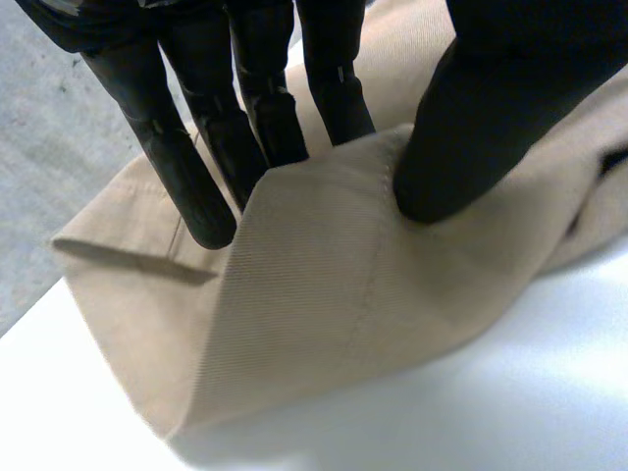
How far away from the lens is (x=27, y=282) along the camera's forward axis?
427 mm

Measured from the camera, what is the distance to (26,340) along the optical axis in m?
0.33

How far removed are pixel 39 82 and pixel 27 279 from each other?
22.8 centimetres

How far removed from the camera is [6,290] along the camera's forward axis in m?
0.41

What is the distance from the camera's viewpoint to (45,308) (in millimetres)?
372

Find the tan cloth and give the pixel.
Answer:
[323, 295]

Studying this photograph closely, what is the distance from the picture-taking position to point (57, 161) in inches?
17.85

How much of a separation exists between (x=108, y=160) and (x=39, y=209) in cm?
10.1

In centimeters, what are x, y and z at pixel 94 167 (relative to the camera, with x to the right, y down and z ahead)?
(-27.8, -9.0, 48.3)

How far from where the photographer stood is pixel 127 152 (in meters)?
0.51

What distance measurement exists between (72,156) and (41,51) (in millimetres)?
123

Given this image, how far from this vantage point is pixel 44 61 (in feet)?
1.48

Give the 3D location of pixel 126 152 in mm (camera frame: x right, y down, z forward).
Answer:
(-252, -115, 511)

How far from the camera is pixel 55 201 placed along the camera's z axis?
450 millimetres
